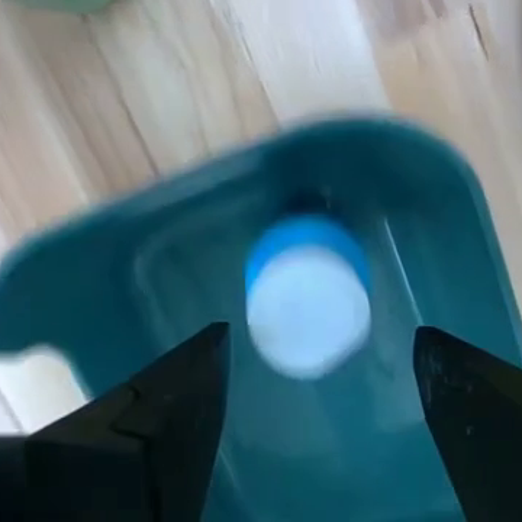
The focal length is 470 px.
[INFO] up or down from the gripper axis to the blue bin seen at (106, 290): down
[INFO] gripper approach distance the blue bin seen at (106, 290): 7.8 cm
